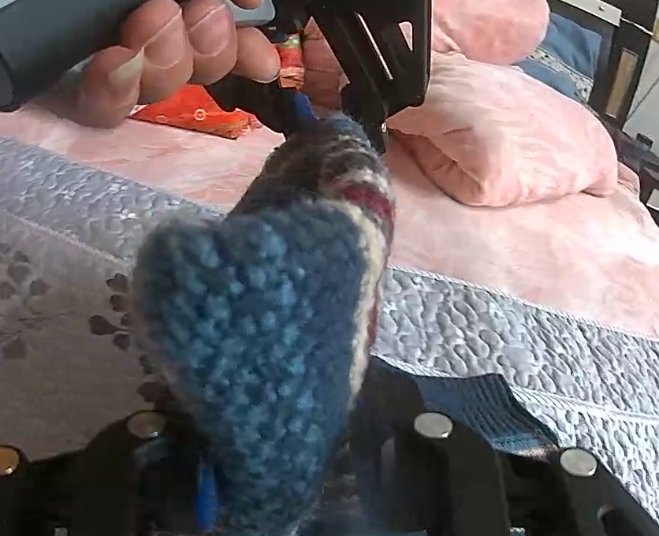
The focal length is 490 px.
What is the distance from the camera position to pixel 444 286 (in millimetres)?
536

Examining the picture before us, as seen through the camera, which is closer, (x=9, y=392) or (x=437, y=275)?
(x=9, y=392)

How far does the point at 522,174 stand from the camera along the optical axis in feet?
2.285

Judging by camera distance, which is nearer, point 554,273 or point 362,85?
point 362,85

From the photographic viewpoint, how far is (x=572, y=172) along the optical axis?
0.769 m

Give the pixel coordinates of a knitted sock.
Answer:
(262, 324)

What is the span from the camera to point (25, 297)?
35.4 centimetres

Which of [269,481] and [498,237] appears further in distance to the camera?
[498,237]

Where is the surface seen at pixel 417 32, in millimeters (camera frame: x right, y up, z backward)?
(35, 87, -164)

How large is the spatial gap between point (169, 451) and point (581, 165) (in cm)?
88.4

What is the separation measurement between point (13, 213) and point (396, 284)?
1.397ft

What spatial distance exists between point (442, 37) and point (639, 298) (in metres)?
0.605

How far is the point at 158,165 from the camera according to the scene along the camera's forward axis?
604mm

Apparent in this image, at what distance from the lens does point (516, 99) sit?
2.347ft

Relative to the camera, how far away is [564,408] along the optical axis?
16.38 inches

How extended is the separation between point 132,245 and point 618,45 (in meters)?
1.689

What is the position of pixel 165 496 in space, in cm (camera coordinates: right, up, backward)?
(-2.7, -4.0, -7.4)

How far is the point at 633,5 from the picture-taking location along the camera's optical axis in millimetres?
1272
